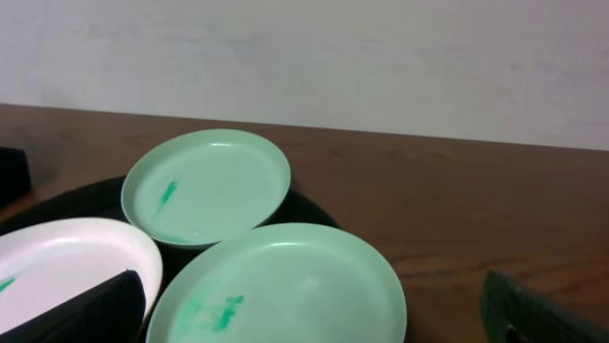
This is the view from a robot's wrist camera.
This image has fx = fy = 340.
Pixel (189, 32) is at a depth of 0.55 m.
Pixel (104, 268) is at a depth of 0.30 m.
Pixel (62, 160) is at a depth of 0.48 m.
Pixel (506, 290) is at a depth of 0.08 m.
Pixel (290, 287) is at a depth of 0.29 m.
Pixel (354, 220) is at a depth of 0.39 m.
